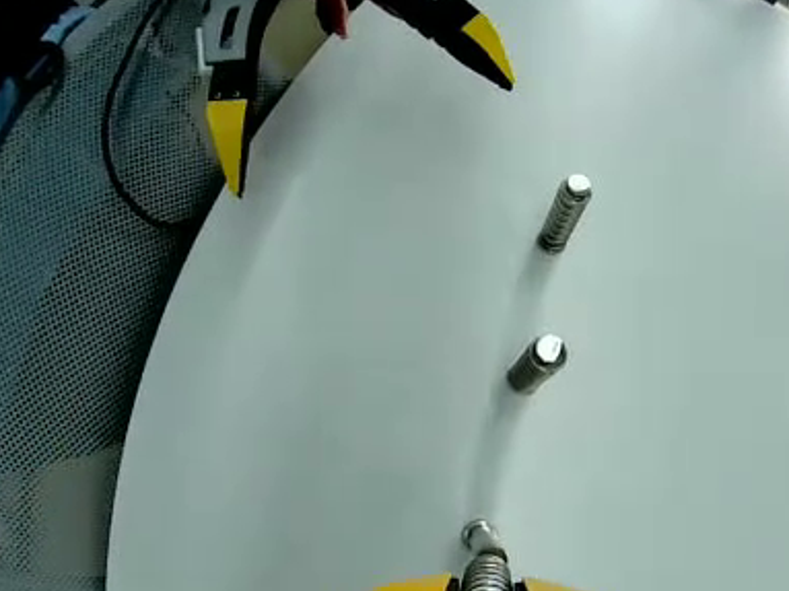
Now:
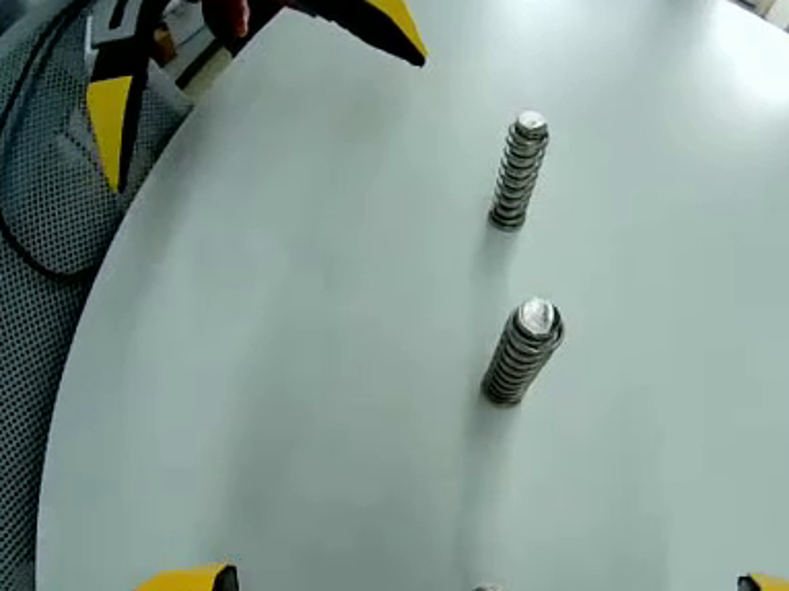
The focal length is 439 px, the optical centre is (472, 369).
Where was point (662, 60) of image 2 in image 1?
[728, 93]
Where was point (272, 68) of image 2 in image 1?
[366, 58]
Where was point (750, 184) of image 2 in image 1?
[780, 232]
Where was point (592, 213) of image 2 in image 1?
[625, 246]
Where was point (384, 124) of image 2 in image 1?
[462, 136]
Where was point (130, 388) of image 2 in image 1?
[230, 337]
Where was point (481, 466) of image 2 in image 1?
[496, 437]
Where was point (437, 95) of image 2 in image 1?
[512, 112]
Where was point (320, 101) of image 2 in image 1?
[408, 103]
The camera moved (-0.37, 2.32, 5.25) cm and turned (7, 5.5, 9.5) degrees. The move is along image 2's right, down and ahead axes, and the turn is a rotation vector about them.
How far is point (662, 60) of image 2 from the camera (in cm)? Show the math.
Match in image 1: (728, 93)
Lens distortion: too large to triangulate
Depth by eye ≈ 28.0 cm
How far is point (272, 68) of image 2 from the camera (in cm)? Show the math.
Match in image 1: (366, 58)
Lens distortion: too large to triangulate
Depth by eye ≈ 22.6 cm
